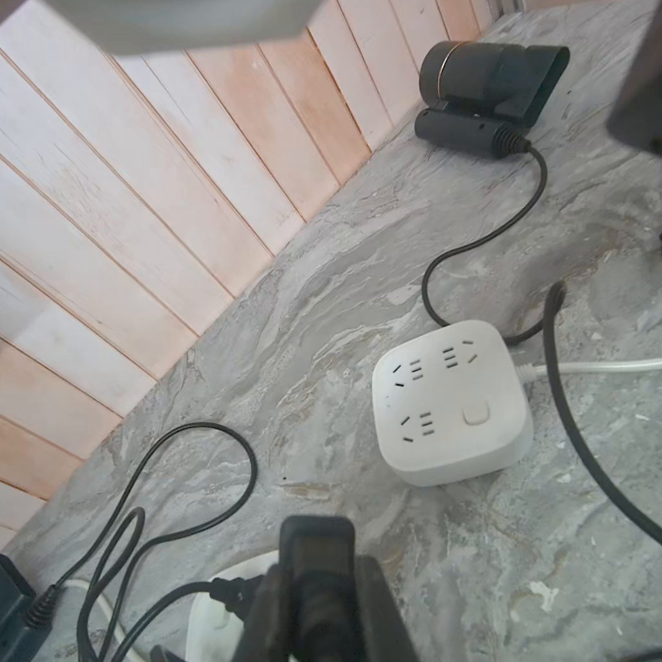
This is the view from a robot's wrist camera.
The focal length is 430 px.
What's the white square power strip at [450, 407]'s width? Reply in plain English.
9.5 cm
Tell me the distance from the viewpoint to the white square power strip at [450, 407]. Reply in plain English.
That's 27.2 cm.
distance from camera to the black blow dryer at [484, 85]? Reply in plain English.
Estimated at 42.3 cm.
